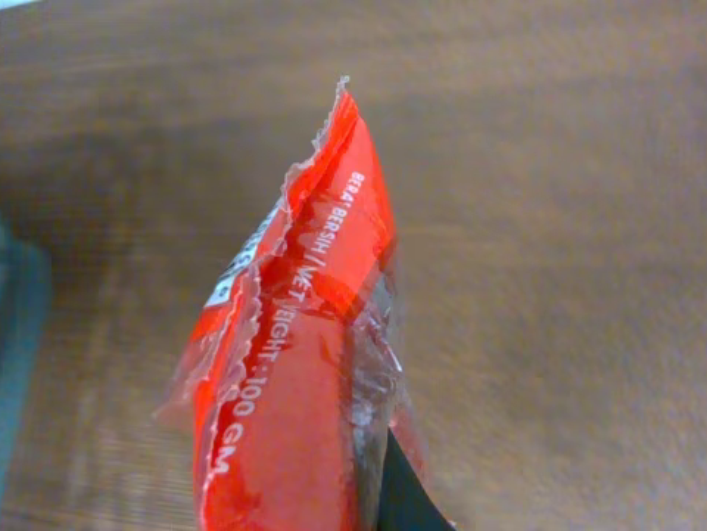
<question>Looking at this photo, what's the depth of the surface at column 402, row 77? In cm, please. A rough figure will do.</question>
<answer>29 centimeters</answer>
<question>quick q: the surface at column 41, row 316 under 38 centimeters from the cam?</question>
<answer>Yes</answer>
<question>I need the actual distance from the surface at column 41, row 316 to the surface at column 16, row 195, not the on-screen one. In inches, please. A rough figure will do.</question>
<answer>5 inches</answer>
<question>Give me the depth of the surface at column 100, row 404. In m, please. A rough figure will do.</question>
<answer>0.28 meters</answer>
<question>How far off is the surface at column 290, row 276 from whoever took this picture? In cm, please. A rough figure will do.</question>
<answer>7 centimeters</answer>
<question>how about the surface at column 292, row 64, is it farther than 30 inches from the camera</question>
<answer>No</answer>
